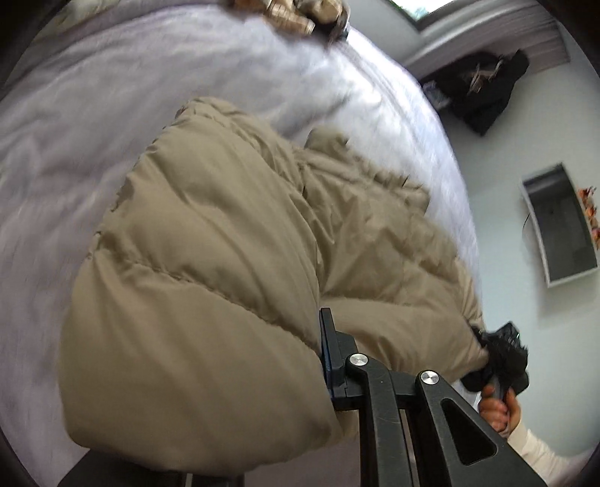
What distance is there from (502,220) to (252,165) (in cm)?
173.2

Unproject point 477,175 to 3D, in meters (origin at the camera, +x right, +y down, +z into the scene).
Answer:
(1.336, -0.606, 1.360)

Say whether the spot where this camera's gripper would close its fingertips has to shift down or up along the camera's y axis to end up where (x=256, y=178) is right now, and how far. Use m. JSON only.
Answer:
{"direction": "up", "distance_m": 0.071}

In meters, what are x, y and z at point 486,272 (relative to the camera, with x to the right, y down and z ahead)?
(1.205, 0.127, 1.190)

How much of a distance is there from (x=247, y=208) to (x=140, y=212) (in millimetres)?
43

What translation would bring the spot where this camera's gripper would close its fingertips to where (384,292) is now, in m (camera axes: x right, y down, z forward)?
(0.072, 0.001, 0.070)

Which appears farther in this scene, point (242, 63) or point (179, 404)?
point (242, 63)

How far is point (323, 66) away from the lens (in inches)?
17.66

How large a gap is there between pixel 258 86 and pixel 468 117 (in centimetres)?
194.8

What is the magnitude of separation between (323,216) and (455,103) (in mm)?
1992

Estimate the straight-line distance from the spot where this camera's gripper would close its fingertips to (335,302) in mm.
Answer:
43

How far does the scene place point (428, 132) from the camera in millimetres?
783

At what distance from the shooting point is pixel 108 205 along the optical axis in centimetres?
15.4

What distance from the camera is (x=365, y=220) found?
0.659 feet

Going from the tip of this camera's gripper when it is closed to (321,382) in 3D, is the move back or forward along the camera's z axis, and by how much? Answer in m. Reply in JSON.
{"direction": "back", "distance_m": 0.058}

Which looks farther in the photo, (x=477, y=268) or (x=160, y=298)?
(x=477, y=268)

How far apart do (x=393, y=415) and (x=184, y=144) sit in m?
0.128

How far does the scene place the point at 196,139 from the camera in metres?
0.091

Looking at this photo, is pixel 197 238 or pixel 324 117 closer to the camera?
pixel 197 238

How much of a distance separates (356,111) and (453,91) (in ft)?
5.191

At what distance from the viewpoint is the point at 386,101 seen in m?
0.609

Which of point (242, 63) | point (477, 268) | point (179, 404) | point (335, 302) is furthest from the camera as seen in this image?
point (477, 268)

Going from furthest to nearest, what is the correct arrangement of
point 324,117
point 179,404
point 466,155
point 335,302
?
point 466,155 > point 324,117 > point 335,302 > point 179,404

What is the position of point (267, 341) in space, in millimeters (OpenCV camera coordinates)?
(-12, 28, 68)

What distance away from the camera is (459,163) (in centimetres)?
151.3

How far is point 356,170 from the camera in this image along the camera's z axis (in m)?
0.221

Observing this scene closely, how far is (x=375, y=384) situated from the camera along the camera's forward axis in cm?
6.3
